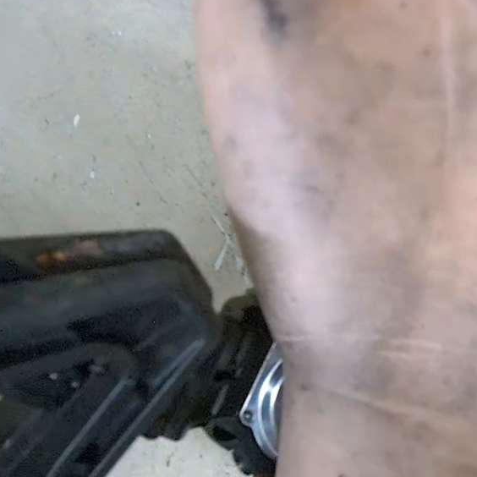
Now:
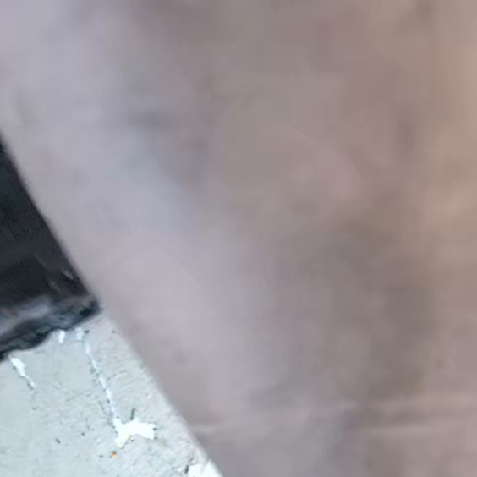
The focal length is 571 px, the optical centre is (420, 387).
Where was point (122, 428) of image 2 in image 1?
hidden
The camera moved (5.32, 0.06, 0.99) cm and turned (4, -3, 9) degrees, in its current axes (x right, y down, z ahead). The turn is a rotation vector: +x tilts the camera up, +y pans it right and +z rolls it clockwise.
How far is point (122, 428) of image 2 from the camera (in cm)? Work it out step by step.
In image 1: hidden, so can't triangulate
Estimated depth ≈ 16.8 cm
